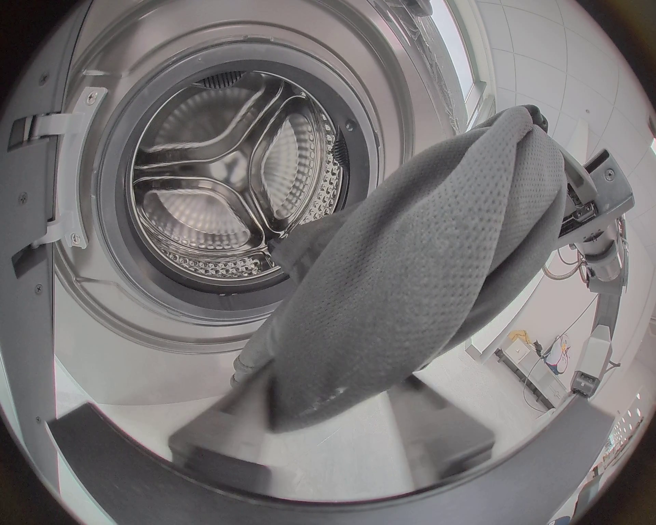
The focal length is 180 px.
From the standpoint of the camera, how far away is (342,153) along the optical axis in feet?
0.757

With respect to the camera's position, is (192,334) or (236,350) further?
(236,350)

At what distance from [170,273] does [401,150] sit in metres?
0.365

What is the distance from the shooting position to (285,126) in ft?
1.200

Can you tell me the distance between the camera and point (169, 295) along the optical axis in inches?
6.08

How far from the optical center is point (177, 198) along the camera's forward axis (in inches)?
12.43

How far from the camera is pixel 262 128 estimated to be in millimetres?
328

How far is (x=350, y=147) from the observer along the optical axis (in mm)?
211

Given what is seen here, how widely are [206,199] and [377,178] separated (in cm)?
37.9

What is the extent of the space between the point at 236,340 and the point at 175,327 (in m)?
0.107

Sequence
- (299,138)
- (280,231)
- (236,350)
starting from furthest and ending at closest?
(280,231) > (299,138) > (236,350)

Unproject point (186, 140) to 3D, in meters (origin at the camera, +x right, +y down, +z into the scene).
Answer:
(-0.291, -0.250, 0.260)

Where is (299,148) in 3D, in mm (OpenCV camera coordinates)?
(-75, -310, 429)

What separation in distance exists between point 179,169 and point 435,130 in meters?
0.497

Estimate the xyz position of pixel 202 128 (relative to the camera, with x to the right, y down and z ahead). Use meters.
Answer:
(-0.260, -0.278, 0.265)

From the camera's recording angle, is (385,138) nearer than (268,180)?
Yes

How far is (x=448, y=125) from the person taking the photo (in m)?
0.229

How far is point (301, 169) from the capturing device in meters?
0.470

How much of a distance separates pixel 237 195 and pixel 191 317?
31.7 cm

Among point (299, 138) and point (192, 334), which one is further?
point (299, 138)

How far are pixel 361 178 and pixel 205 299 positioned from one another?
0.274 m

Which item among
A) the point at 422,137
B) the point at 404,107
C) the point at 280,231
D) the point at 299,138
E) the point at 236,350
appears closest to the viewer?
the point at 404,107

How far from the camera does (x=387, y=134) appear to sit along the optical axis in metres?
0.197
